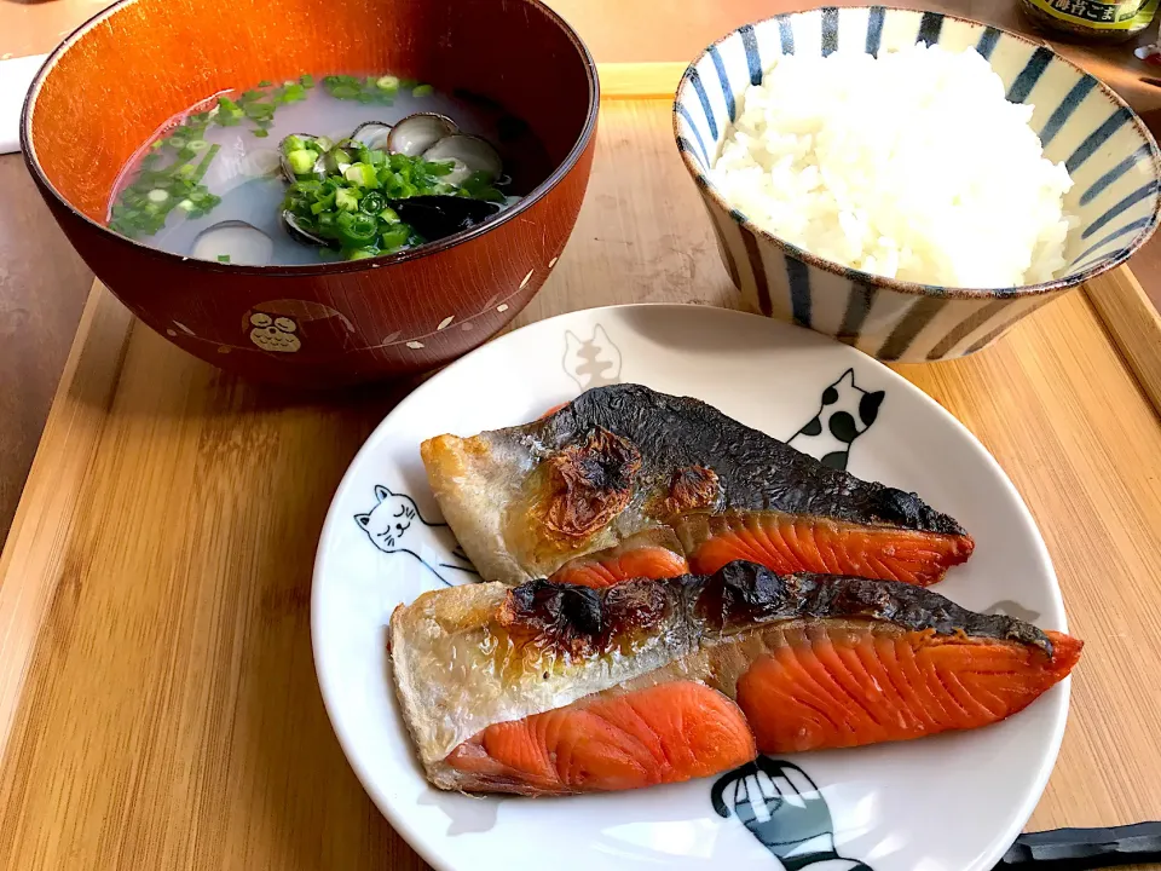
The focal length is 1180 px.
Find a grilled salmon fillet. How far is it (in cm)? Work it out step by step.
Position in the image: (695, 673)
Endpoints: (396, 687), (1078, 653)
Size in the image = sqrt((1078 - 396)^2 + (687 - 653)^2) = 683 px
Real size: about 15.0 cm
Distance = focal length * real size / size in the image = 1180 * 15.0 / 683 = 25.9 cm
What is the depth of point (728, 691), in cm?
25.9
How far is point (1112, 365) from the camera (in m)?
0.351
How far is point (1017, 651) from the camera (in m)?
0.258
